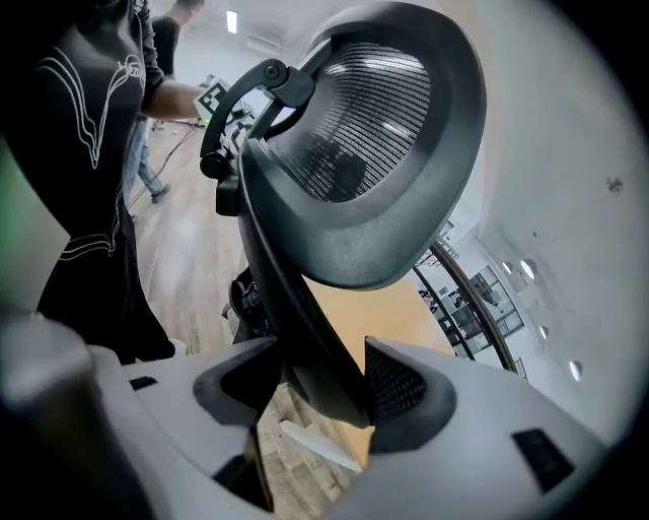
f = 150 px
Of the two, the point at [190, 335] and the point at [194, 299], which is closest to the camera? Return JSON.
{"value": "point at [190, 335]"}
Of the two, the point at [199, 331] and the point at [193, 290], which is closest to the camera? Return JSON.
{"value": "point at [199, 331]"}
Of the two, the point at [199, 316] and the point at [196, 266], which is closest to the camera? Return JSON.
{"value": "point at [199, 316]"}
Tell me how far it is between the point at [196, 266] and the point at [200, 271]. Give it in cm. A rough figure will do. Return JSON.
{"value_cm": 5}
Can you tell how far the point at [200, 271] is from the camera? Give it in cm. A rough figure will do. Return JSON.
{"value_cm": 99}
